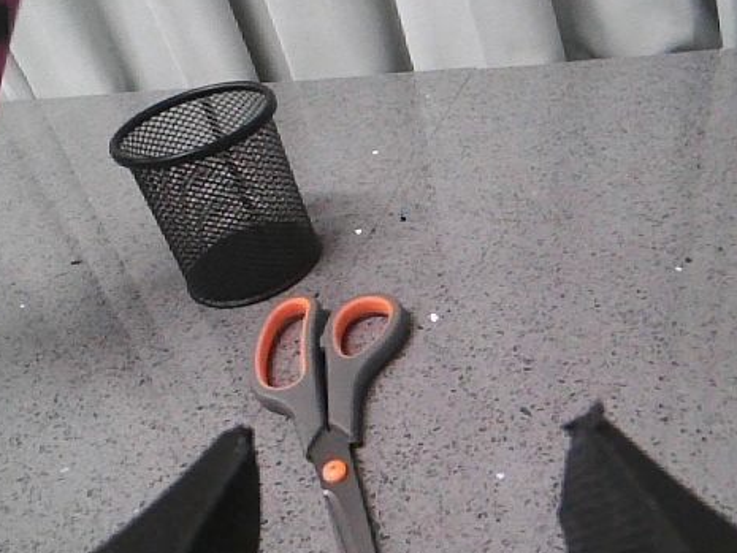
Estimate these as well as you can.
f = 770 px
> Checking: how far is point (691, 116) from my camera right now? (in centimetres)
47.9
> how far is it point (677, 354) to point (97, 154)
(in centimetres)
51.8
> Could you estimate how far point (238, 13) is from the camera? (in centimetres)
71.7
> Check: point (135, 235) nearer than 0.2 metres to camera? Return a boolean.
False
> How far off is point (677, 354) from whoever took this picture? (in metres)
0.324
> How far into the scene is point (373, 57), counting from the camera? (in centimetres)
67.5
